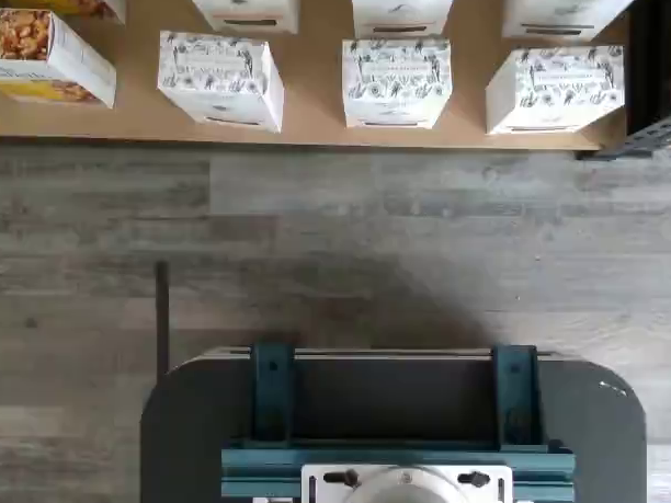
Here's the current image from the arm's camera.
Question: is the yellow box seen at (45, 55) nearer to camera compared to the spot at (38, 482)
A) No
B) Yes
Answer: B

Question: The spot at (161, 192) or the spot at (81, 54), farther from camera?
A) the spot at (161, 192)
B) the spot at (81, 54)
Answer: A

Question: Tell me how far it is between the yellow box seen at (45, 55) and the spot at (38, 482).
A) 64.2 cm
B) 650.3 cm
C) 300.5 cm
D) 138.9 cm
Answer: A

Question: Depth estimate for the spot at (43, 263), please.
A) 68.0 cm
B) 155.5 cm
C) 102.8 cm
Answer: C

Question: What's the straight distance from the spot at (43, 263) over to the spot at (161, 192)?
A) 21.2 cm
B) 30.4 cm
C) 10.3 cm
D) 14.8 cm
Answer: A

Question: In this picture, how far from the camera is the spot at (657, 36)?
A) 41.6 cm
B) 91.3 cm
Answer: B

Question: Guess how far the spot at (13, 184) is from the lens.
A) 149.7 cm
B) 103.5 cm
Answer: B

